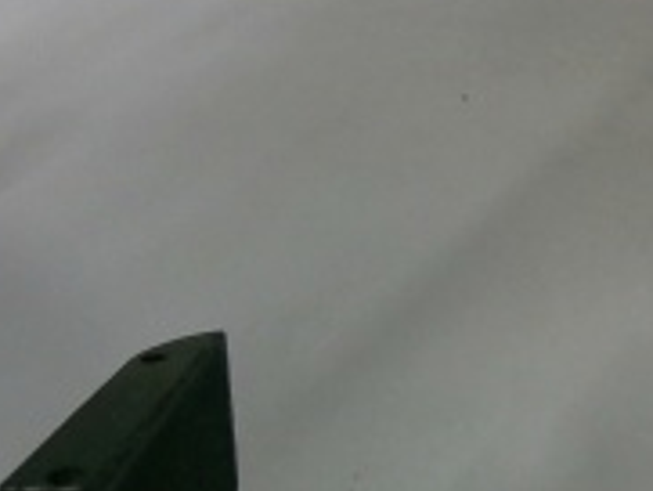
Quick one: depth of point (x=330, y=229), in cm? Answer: 19.6
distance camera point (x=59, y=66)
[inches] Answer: 10.0
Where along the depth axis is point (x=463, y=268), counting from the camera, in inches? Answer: 7.2
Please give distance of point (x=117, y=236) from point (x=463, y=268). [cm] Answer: 8.6
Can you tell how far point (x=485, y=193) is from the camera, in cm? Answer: 19.7
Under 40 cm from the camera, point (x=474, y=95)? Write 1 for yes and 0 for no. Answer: 1
